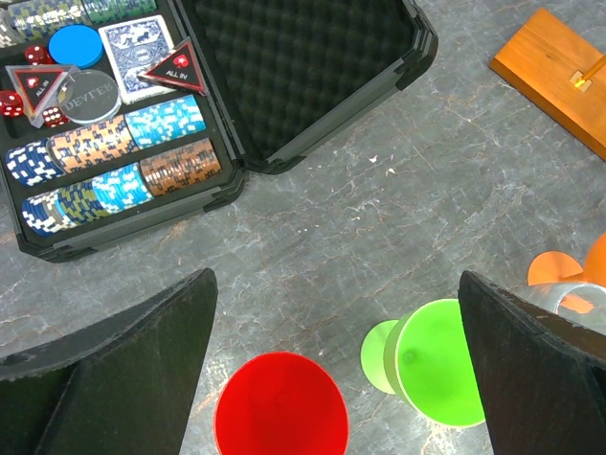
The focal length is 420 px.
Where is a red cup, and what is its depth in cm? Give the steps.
Location: (281, 407)
Opposite edges: (216, 405), (345, 405)
Size in the image = 345 - 216 = 129 px
Actual size: about 8.0 cm
Depth = focal length * actual size / size in the image = 420 * 8.0 / 129 = 26.0 cm
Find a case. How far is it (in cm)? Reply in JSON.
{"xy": [305, 57], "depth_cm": 39.6}
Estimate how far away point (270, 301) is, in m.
0.43
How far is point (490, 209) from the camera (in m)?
0.49
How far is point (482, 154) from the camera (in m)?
0.51
